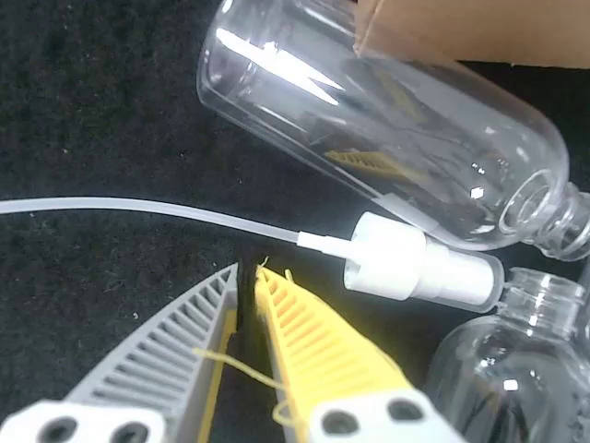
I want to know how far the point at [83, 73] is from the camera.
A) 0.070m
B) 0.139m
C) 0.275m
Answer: B)
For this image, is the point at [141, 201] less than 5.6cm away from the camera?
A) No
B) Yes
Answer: A)
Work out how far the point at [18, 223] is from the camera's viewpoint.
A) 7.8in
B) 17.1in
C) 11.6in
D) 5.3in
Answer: D)
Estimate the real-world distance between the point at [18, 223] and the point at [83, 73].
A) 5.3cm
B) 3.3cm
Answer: A)
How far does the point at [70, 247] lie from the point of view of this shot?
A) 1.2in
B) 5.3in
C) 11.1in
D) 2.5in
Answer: B)
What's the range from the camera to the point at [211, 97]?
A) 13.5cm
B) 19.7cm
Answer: A)
